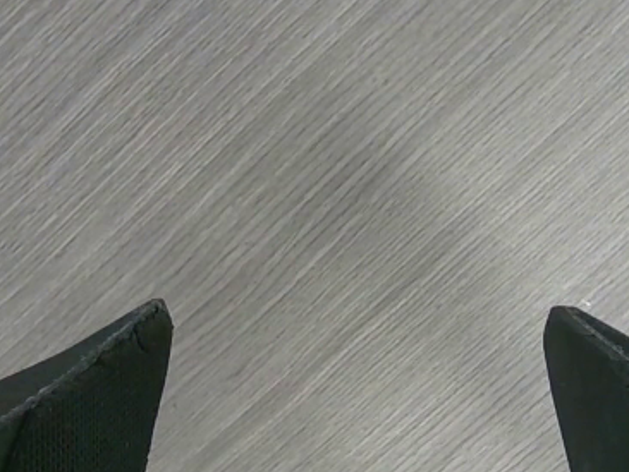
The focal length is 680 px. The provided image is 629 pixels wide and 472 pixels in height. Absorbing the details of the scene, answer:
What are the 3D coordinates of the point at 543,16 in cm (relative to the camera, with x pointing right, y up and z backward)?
(9.2, 8.8, -26.3)

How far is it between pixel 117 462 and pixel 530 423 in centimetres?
19.6

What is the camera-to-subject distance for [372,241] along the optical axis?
0.278 m

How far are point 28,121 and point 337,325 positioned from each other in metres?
0.159

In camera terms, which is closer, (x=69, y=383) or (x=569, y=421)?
(x=69, y=383)

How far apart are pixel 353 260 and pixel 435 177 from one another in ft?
0.157

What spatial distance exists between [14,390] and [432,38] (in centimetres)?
21.8

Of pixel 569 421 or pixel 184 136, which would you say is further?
pixel 184 136

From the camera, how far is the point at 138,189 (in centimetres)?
29.3

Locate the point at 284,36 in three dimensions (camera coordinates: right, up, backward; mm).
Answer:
(-12, 82, -281)

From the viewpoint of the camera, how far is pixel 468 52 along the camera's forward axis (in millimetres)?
268

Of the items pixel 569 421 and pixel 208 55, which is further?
pixel 208 55

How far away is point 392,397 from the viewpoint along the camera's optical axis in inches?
10.96

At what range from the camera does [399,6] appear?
0.272 metres

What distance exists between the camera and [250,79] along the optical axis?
0.284 metres

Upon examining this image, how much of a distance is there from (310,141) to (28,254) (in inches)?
5.19

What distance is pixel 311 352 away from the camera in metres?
0.283

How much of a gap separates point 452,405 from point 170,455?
12.2cm

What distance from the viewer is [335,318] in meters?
0.281

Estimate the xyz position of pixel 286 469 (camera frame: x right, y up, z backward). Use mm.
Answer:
(-11, -99, -287)

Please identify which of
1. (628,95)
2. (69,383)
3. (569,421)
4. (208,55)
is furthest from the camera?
(208,55)

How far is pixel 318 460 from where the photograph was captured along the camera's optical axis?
0.284 m

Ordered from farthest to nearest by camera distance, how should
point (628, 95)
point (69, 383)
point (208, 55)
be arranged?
point (208, 55) → point (628, 95) → point (69, 383)
